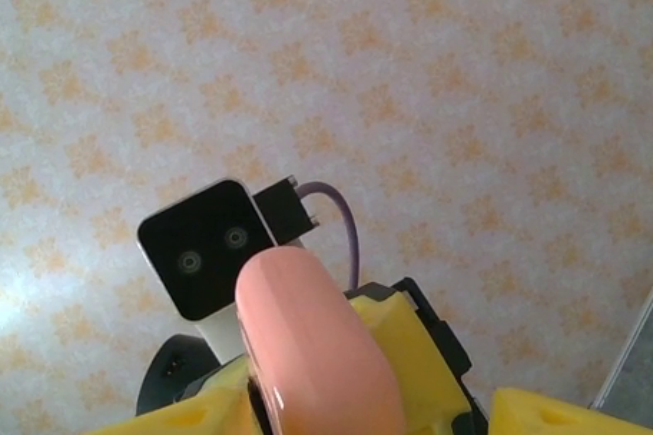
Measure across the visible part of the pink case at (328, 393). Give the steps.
Physical size: about 2.0 cm
Edges: (268, 411), (393, 374)
Size in pixels = sqrt((393 - 268)^2 + (411 - 374)^2) = 130 px
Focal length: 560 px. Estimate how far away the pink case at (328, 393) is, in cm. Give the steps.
Depth = focal length * physical size / size in pixels = 560 * 2.0 / 130 = 8.6 cm
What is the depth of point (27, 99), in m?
0.695
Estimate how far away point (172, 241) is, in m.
0.196
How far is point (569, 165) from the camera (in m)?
0.743
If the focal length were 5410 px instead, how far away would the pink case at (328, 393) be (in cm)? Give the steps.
Depth = focal length * physical size / size in pixels = 5410 * 2.0 / 130 = 83.2 cm
